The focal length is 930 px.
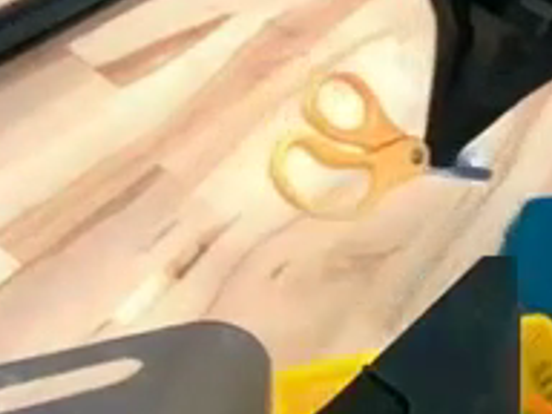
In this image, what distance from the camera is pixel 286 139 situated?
55.6 centimetres

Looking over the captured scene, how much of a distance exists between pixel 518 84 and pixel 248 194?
18.9cm

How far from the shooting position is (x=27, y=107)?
521mm

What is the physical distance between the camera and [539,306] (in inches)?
18.27

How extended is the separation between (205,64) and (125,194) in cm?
11.3

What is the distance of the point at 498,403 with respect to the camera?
0.071 meters

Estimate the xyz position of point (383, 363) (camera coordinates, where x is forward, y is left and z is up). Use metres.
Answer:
(0.077, -0.009, -0.013)

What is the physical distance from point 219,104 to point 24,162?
0.379ft

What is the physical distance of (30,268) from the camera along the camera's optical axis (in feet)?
1.522

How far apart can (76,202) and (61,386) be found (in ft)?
0.467

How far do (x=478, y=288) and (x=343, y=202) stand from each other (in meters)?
0.447

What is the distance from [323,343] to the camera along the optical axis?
1.577 feet

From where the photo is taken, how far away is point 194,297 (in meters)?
0.478

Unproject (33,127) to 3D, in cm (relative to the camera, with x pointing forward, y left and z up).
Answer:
(51.4, 11.9, 4.1)

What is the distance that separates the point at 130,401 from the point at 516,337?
1.061ft

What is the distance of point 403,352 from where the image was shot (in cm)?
7.9

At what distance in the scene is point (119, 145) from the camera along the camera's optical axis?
523mm

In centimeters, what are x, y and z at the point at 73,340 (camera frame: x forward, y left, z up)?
(44.8, 8.5, -5.8)
